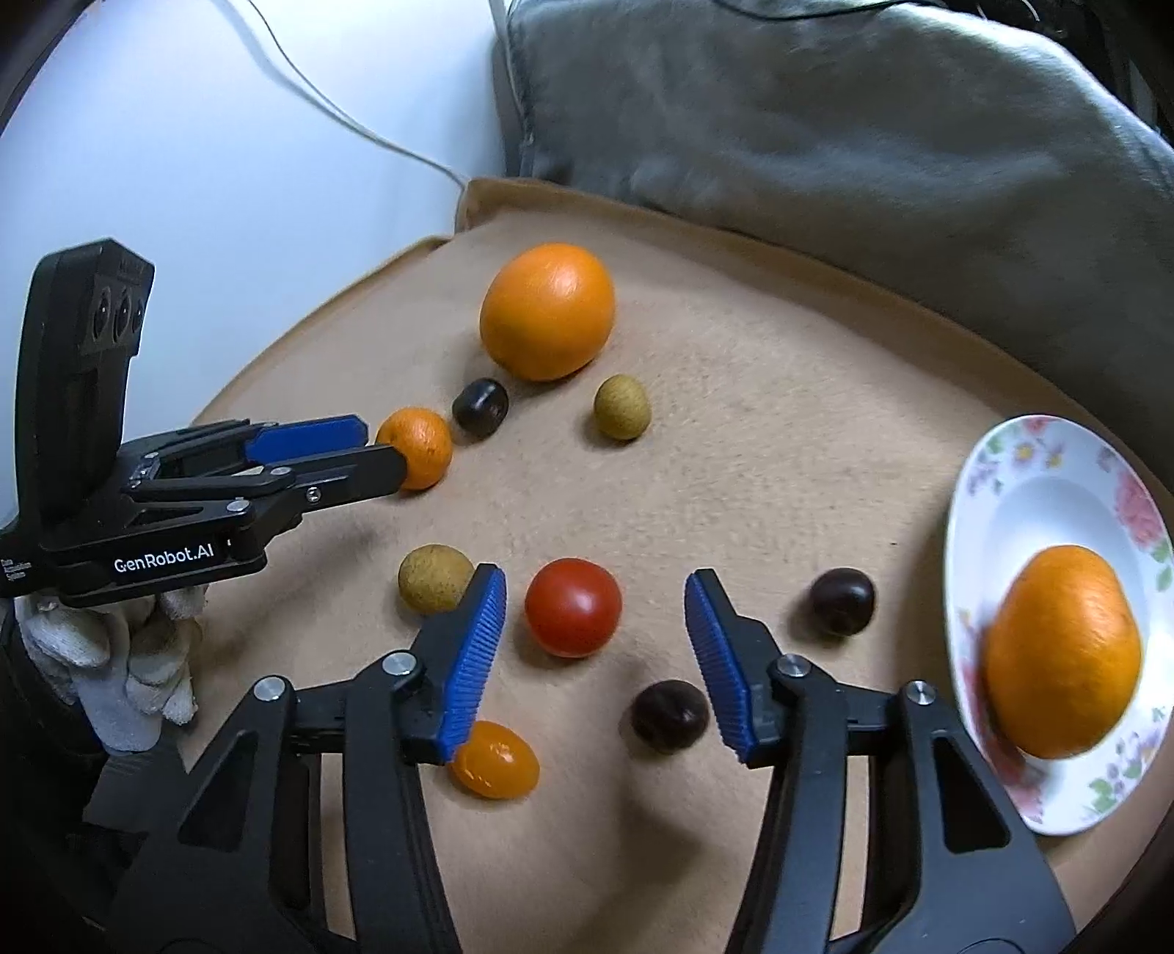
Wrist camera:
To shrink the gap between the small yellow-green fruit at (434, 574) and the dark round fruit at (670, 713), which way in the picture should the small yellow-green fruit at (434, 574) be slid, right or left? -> Right.
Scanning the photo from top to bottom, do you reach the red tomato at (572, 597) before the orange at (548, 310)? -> No.
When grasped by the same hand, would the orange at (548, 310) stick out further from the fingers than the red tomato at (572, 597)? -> Yes.
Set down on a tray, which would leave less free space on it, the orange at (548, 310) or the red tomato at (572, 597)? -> The orange.
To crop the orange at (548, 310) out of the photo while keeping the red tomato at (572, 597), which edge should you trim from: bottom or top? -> Top.
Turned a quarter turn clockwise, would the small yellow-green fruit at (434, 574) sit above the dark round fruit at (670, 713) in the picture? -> Yes.
